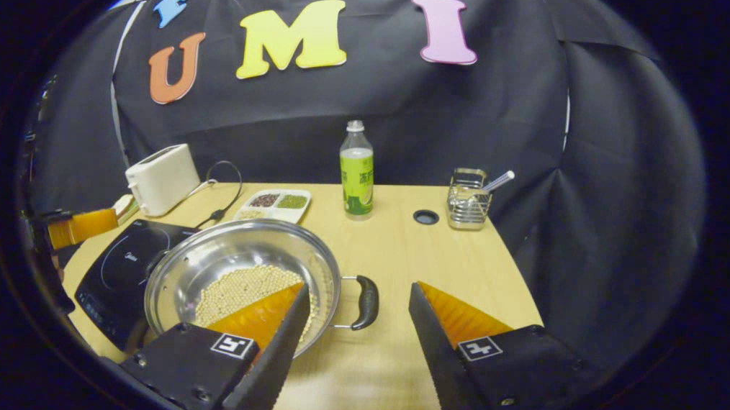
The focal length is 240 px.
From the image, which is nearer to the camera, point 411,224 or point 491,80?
point 411,224

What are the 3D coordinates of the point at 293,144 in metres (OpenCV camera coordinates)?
(-0.232, -0.220, 0.704)

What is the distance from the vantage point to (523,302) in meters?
0.27

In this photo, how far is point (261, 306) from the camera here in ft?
0.35

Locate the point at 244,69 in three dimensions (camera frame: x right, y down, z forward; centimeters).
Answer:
(-39.7, -50.7, 56.4)

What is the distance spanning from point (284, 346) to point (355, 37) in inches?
30.24

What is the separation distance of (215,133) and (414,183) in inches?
29.11

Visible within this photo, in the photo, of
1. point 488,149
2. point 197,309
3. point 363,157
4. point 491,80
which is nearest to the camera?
point 197,309

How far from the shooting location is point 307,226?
46.8 cm

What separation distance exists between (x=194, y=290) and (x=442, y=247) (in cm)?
44.1

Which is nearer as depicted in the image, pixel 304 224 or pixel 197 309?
pixel 197 309

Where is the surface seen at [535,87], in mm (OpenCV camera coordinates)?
(569, -433, 509)

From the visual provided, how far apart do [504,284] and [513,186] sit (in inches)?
22.27

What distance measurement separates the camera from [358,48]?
1.753 feet

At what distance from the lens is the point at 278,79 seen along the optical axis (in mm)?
591

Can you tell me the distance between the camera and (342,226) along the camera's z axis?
46.8 cm

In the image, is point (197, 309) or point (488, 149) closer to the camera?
point (197, 309)

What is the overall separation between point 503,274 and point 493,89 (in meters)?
0.60

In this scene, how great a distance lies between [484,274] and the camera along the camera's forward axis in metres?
0.33

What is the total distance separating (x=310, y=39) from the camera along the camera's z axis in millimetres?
521

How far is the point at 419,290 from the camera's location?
13.0cm

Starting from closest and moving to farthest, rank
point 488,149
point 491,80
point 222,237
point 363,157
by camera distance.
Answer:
1. point 222,237
2. point 363,157
3. point 491,80
4. point 488,149

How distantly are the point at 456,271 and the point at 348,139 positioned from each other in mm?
322
